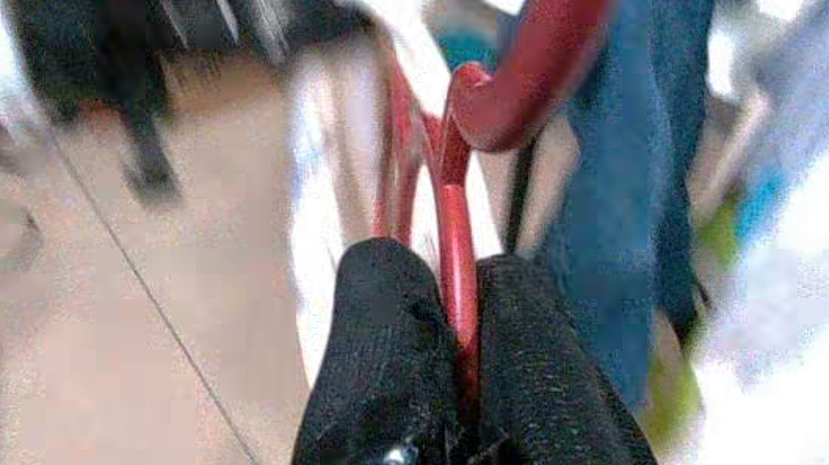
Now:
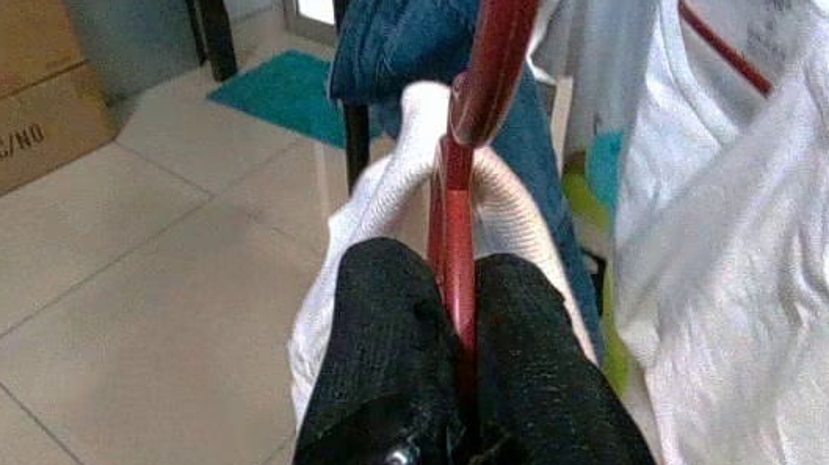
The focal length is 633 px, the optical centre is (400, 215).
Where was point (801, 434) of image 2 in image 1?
out of view
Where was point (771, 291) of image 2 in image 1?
out of view
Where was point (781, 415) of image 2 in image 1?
out of view
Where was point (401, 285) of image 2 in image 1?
on the gripper
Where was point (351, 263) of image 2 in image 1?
on the gripper
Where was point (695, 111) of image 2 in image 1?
out of view
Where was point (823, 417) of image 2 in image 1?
out of view
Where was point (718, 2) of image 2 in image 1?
out of view
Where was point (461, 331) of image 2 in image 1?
on the gripper
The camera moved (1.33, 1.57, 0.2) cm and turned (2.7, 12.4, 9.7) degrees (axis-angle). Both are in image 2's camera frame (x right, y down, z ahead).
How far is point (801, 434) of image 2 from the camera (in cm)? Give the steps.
In image 1: out of view, so can't triangulate
Depth: about 30.2 cm
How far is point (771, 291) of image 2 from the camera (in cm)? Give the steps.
In image 1: out of view, so can't triangulate
Depth: about 30.5 cm
